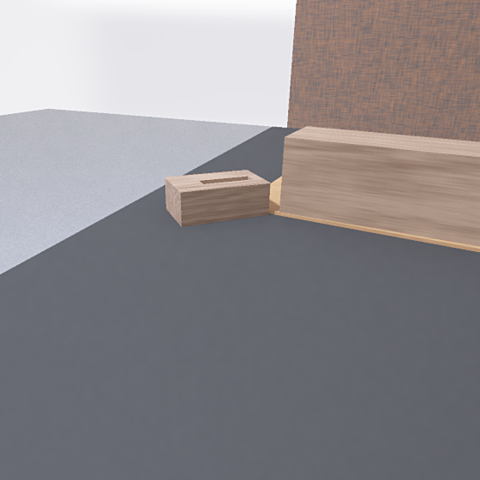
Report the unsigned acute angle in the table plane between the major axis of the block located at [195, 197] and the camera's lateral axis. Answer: 25°
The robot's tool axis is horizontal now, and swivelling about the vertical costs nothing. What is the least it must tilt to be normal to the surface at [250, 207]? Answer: 0°
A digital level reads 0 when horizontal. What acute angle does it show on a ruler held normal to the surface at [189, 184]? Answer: 90°
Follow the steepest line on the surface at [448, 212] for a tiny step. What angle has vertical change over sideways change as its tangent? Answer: 90°
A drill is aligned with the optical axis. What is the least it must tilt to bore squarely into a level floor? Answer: 66°
